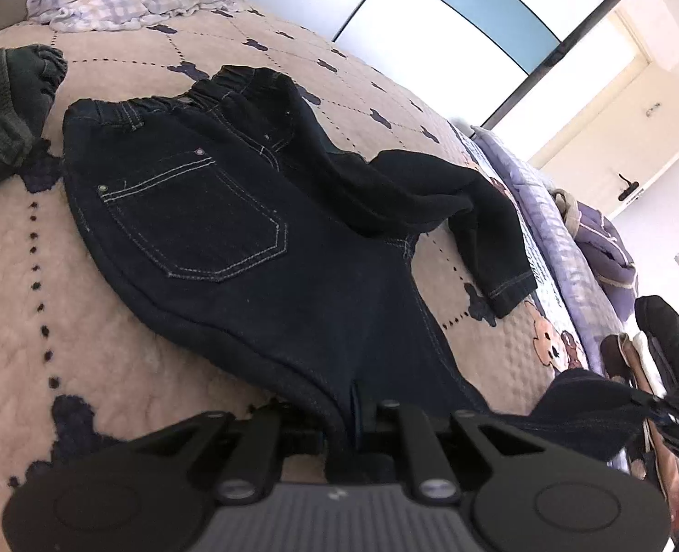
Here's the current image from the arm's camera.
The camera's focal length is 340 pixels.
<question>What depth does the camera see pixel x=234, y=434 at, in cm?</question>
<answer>The depth is 8.2 centimetres.</answer>
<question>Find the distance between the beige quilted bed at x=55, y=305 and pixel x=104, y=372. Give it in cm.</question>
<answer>Roughly 4.8 centimetres in a straight line.</answer>
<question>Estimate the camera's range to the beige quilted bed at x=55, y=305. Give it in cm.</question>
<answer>Maybe 13.5 centimetres.</answer>
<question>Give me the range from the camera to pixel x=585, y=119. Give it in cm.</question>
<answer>About 191.9 centimetres.</answer>
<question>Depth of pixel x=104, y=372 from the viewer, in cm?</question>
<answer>Maybe 13.3 centimetres.</answer>
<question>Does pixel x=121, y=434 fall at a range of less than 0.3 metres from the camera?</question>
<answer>Yes.</answer>
